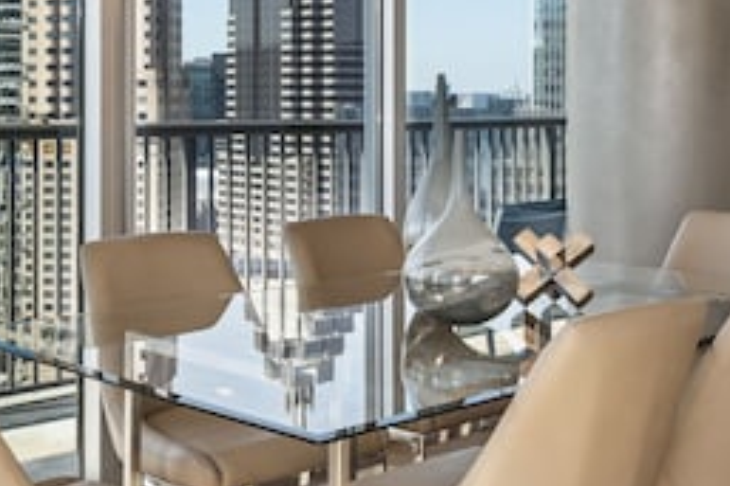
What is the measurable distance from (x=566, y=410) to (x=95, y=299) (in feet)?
4.40

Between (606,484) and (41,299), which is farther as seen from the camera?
(41,299)

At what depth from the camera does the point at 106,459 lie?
12.3ft

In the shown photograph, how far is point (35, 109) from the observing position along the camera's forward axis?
3.57 metres

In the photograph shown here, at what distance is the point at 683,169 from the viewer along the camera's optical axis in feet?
14.5

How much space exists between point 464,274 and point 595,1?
6.34 ft

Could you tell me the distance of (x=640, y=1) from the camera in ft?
14.4

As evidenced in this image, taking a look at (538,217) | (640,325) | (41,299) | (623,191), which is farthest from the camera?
(538,217)

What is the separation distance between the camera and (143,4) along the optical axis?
379 cm

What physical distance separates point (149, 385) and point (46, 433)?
1.60 m

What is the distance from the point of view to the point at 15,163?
3.55m

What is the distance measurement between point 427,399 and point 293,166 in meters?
2.33

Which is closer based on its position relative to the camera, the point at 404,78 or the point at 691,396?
the point at 691,396

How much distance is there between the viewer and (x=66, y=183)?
3659 millimetres

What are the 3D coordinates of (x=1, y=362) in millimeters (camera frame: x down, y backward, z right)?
(343, -3716, -1061)

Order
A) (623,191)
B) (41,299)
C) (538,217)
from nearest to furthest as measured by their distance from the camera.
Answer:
(41,299) < (623,191) < (538,217)

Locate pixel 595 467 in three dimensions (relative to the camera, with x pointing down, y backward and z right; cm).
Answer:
(36, -208, 37)

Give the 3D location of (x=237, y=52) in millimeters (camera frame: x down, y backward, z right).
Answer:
(-630, -4115, -423)

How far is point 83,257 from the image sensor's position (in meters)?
2.97

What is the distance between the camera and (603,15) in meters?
4.49

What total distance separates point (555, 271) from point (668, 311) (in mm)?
995

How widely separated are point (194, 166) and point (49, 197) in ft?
2.01
